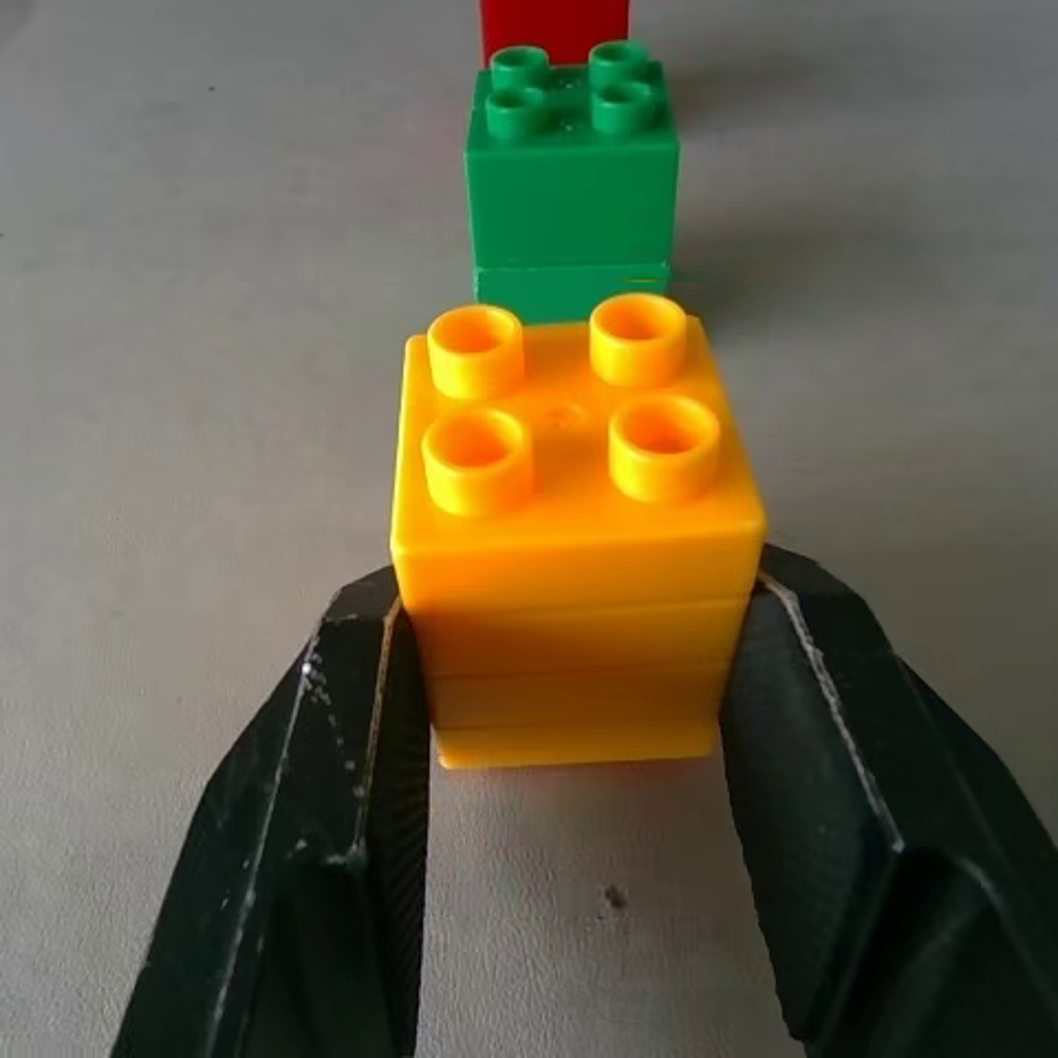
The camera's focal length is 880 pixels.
Width of the green cube near 571,144 please. A rough figure will do.
roughly 3 centimeters
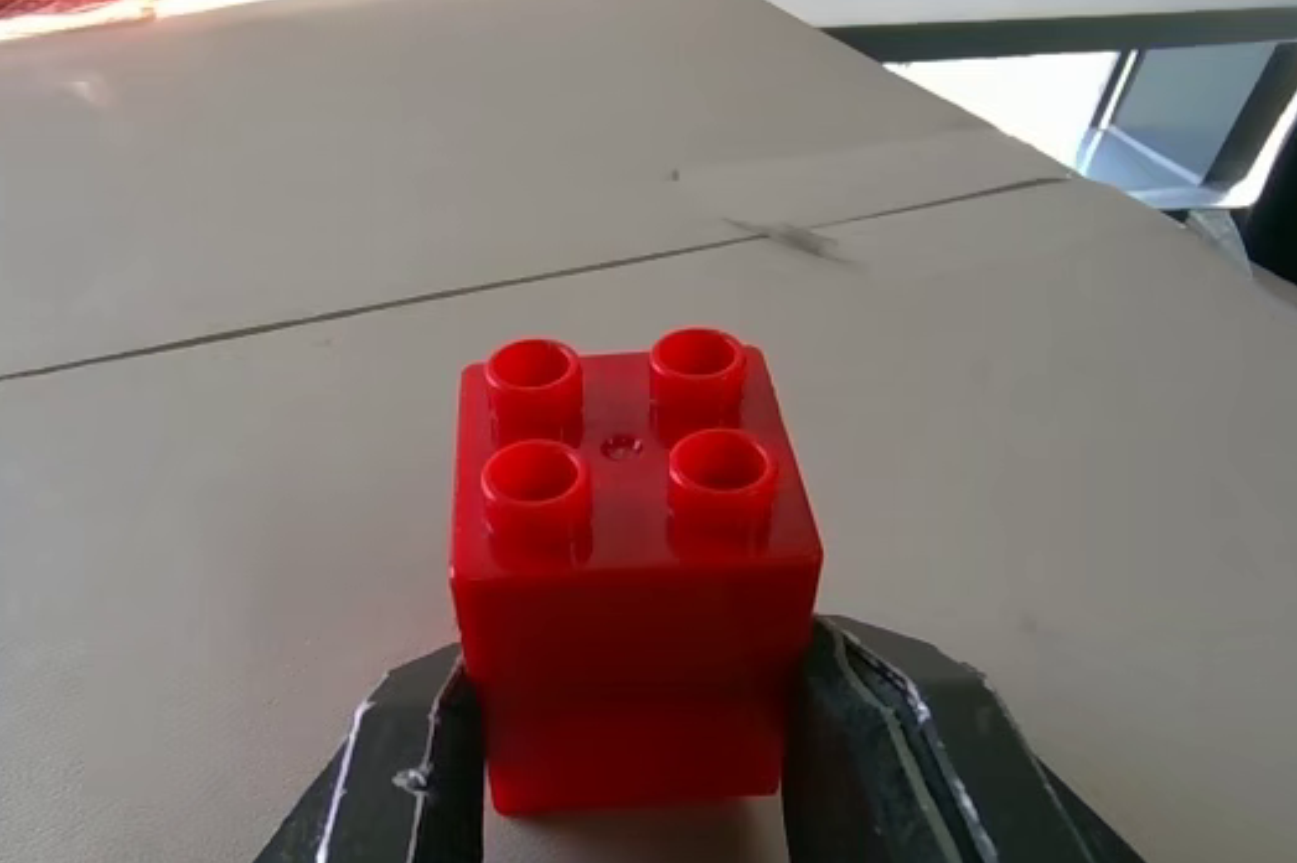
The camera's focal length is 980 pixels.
Width of the red cube please. A rough figure will do.
roughly 3 centimeters
